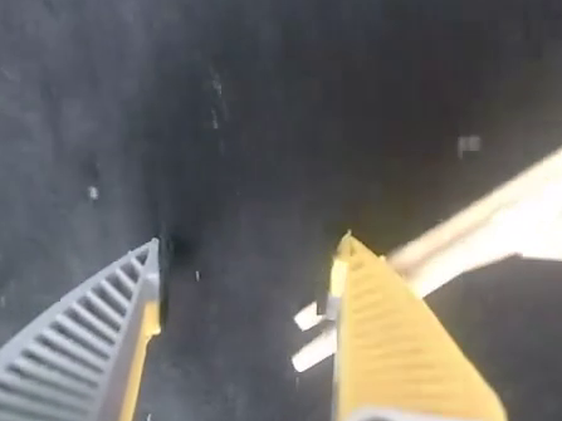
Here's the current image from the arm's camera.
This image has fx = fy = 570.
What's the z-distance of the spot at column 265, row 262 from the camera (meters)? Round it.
0.13 m
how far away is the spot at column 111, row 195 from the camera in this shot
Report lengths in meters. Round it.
0.11 m
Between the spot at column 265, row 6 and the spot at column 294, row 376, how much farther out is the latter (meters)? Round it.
0.05 m
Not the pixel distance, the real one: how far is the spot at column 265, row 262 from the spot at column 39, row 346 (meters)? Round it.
0.05 m
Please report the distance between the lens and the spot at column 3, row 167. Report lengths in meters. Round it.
0.11 m
